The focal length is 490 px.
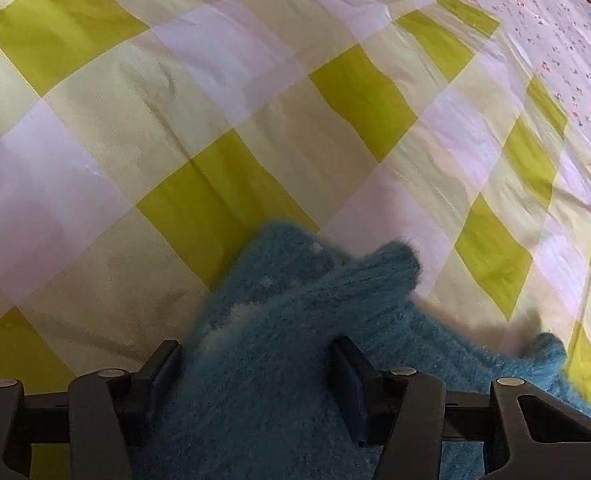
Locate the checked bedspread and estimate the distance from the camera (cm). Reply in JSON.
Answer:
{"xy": [137, 51], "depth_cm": 18.3}

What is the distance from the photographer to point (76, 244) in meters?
0.158

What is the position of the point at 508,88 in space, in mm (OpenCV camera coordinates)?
(169, -117, 352)

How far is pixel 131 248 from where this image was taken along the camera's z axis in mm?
165

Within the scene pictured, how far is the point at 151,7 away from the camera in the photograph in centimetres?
19.7

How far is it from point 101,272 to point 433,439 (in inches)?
4.93

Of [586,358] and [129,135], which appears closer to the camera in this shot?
[129,135]

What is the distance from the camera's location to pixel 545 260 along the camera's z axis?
0.293 metres

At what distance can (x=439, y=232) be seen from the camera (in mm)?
246

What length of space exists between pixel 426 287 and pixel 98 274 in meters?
0.145

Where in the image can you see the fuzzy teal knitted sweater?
(289, 370)

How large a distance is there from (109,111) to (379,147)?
0.435ft

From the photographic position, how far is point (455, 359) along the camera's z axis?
0.173 meters

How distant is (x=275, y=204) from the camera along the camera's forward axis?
0.198m

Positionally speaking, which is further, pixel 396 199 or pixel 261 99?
pixel 396 199

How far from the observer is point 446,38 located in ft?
1.096

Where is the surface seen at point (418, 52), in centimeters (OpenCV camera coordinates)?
(8.2, -12.2, 30.2)

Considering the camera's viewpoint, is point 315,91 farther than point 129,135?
Yes

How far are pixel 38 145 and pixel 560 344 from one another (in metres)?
0.263
